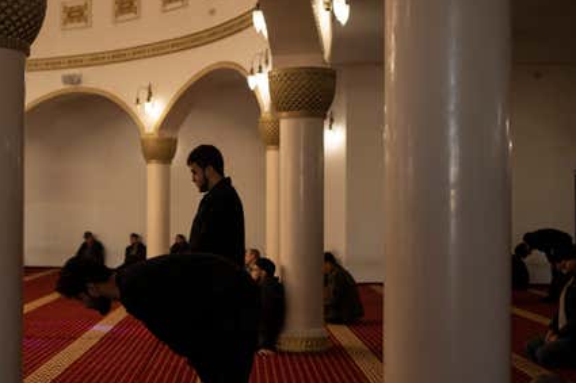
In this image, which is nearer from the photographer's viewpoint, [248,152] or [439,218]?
[439,218]

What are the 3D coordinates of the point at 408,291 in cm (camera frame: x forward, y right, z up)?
(196, 29, -24)

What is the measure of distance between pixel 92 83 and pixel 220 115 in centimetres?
245

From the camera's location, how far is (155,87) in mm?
12369

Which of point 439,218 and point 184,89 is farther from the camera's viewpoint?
point 184,89

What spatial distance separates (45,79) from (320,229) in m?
8.37

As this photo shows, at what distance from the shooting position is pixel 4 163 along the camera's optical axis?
387 cm

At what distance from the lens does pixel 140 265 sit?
2.64m

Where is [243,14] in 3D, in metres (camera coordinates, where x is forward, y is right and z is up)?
(10.44, -0.57, 2.27)

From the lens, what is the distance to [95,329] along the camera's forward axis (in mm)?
7595

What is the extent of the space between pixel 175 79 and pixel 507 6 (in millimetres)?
10349

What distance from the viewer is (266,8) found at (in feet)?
20.9

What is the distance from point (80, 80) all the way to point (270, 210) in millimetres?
4640

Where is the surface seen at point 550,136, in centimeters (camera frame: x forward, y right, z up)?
(1253, 405, 85)

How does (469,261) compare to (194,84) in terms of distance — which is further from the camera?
(194,84)

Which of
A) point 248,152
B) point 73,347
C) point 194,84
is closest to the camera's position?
point 73,347

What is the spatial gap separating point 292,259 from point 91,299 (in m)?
3.93

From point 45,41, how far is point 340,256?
606 cm

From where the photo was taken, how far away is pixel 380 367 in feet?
18.8

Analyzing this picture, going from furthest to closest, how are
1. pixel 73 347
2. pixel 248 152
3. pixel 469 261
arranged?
pixel 248 152 > pixel 73 347 > pixel 469 261

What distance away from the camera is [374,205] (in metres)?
12.1

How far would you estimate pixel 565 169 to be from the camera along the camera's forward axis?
1256cm

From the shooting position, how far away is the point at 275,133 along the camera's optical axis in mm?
10212
